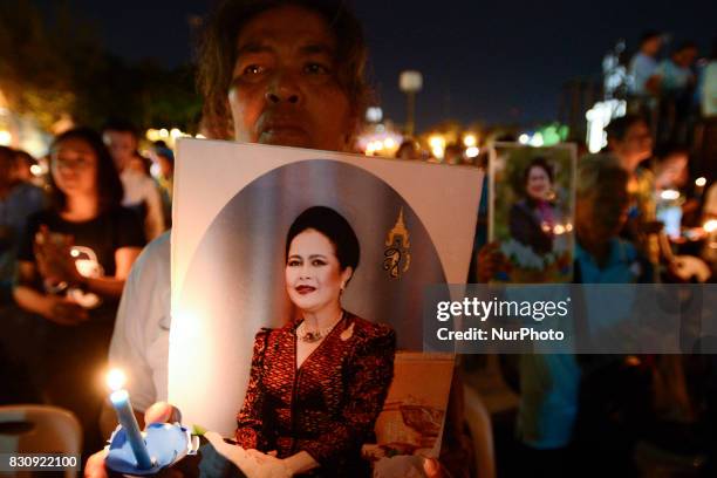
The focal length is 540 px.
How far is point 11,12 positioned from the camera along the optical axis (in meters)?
23.2

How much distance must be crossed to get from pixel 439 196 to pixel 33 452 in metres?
1.41

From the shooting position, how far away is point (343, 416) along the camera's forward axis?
0.85m

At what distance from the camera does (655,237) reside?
9.57ft

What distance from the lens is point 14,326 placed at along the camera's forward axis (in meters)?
2.69

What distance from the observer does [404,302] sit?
0.90 metres

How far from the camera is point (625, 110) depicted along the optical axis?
6688 millimetres

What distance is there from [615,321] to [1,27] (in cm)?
2748

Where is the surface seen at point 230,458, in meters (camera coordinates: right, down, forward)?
(-0.20, 0.34, 0.83)

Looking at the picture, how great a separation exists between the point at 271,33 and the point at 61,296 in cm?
174

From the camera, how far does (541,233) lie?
2.35 m

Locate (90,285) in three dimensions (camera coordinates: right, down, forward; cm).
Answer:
(-112, 19, 228)

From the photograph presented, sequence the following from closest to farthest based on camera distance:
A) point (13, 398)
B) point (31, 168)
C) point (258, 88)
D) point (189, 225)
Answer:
point (189, 225), point (258, 88), point (13, 398), point (31, 168)

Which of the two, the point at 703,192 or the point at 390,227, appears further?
the point at 703,192

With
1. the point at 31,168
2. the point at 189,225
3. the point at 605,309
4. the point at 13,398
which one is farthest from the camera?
the point at 31,168

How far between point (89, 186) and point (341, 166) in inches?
79.4

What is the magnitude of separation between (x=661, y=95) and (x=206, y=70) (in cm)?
653

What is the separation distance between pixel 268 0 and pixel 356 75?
241mm

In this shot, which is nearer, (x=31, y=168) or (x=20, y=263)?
(x=20, y=263)

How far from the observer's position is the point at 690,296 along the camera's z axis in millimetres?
2338

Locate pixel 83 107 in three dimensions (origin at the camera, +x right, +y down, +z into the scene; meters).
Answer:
(-13.02, -6.25, 25.75)

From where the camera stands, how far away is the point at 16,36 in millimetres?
23172

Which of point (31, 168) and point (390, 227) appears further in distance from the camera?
point (31, 168)
